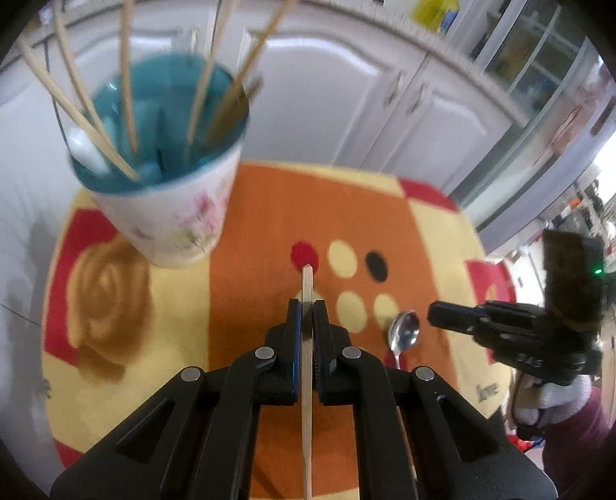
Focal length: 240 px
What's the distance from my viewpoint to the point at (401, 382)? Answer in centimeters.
around 6.7 cm
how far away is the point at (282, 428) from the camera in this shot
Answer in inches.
around 5.8 in
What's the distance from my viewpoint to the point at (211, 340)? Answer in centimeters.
around 16.9 cm
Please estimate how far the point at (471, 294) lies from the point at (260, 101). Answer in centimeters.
around 54.7 cm
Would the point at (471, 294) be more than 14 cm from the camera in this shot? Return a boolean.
true
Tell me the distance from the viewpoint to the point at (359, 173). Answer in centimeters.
around 32.2 cm
